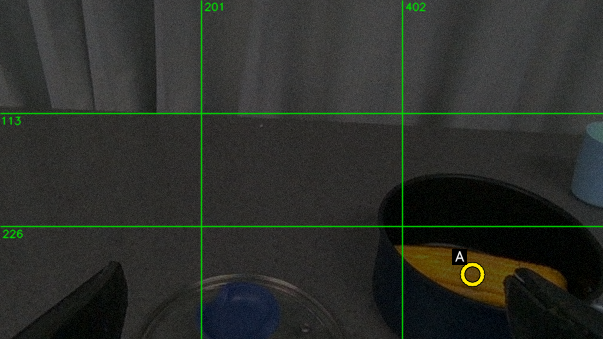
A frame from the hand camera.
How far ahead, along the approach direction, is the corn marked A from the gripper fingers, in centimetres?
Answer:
approx. 21 centimeters
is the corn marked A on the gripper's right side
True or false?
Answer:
true
